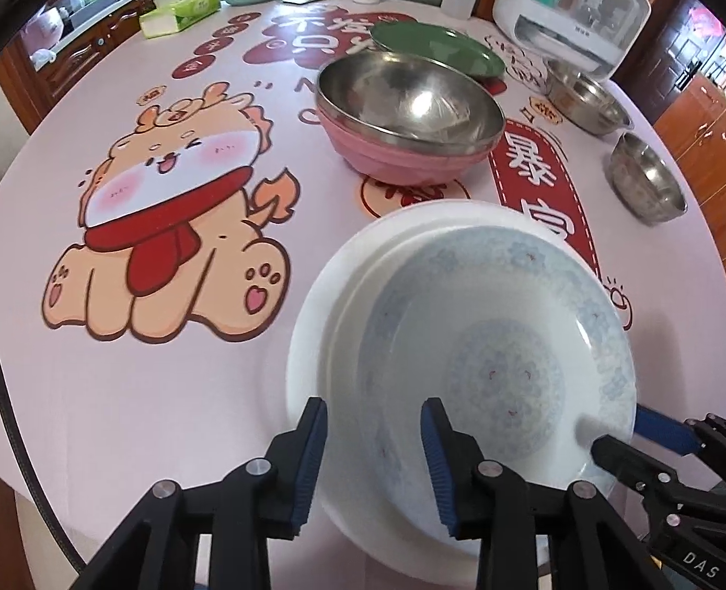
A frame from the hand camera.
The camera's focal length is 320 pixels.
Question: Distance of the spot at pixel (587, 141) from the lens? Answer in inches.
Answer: 12.0 in

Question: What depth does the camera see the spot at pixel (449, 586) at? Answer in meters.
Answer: 0.121 m

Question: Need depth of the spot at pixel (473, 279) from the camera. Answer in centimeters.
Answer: 18.2 cm

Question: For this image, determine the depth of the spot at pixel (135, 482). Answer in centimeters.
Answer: 12.6 cm

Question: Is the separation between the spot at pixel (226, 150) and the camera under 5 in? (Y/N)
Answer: N

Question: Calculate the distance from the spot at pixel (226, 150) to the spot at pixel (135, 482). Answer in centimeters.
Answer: 24.1 cm

